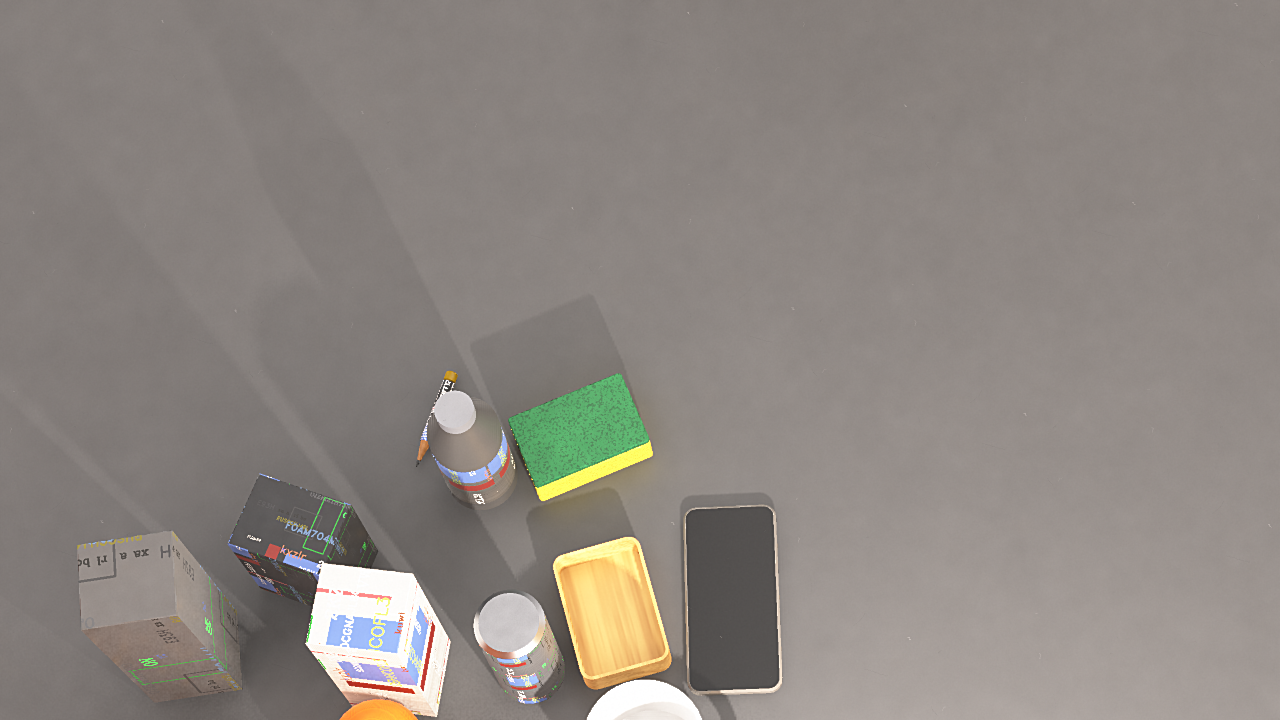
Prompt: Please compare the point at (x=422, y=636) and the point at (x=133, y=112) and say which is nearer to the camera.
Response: the point at (x=422, y=636)

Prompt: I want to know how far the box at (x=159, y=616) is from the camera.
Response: roughly 1.81 metres

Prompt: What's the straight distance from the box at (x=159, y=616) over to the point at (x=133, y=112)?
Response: roughly 0.57 metres

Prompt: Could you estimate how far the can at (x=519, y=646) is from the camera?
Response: roughly 1.85 metres

